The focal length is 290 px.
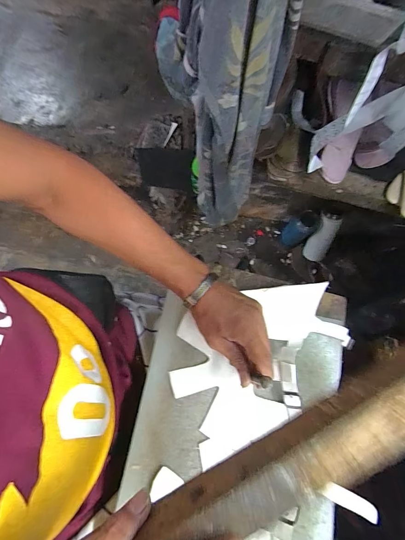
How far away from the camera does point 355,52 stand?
1.064 feet

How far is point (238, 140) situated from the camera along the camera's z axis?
1.388ft

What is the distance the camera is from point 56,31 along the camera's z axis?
1168mm

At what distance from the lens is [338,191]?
58.0cm

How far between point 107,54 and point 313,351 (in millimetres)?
1319

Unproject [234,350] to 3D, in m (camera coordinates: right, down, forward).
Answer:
(0.042, 0.104, 0.375)

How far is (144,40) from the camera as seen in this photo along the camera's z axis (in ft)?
3.726

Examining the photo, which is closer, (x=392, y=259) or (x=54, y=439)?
(x=54, y=439)

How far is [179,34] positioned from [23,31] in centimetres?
125.3

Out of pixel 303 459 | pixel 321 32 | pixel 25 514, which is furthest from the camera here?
pixel 321 32

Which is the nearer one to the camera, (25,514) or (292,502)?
(292,502)

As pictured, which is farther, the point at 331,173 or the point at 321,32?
the point at 331,173

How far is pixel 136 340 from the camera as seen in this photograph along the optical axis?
0.461 m

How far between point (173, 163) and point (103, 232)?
556 millimetres

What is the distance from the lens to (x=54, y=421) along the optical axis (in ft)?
0.914

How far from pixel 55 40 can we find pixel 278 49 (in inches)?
50.48

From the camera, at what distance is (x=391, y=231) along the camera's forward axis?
0.977 meters

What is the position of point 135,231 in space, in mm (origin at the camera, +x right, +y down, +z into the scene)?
(-82, -48, 359)

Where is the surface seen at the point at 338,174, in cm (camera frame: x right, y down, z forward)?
(22.3, -15.8, 47.9)

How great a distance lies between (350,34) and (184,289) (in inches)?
13.07

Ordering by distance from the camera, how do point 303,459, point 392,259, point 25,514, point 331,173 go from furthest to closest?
point 392,259
point 331,173
point 25,514
point 303,459

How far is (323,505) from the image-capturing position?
0.381 meters

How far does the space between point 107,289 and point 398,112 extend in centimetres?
49.3
